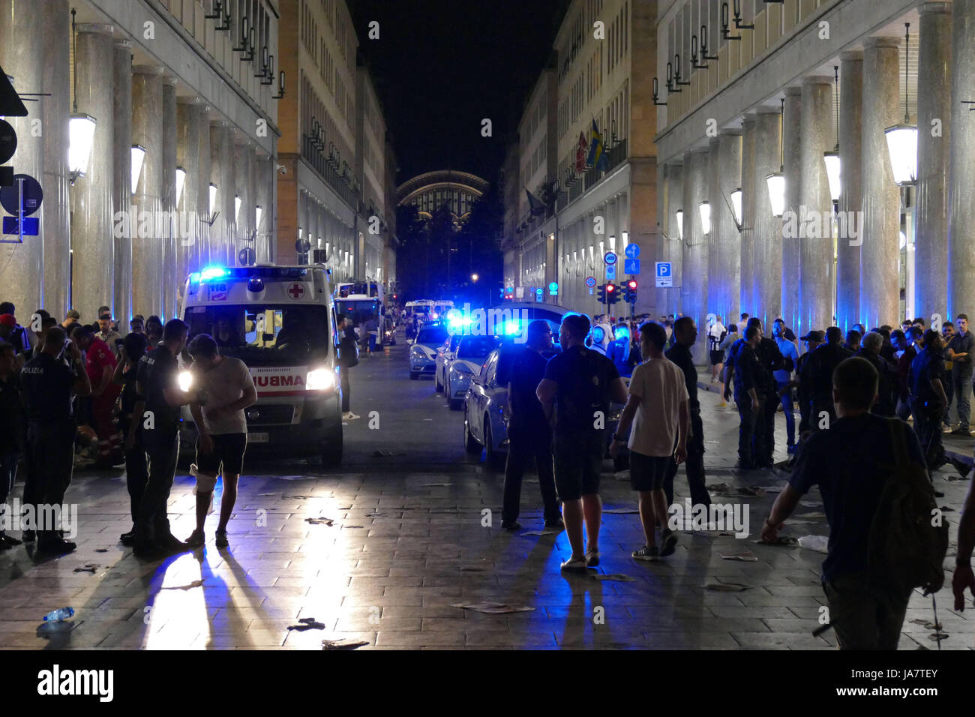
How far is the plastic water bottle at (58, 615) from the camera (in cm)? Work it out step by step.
Edges: (43, 619), (74, 612)
Actual span ≈ 20.2 cm
Span in the image = sqrt((74 - 43)^2 + (619 - 612)^2) = 32 px
Focal length ≈ 1250 px
Depth = focal length * actual span / span in the image = 1250 * 20.2 / 32 = 789.1 cm
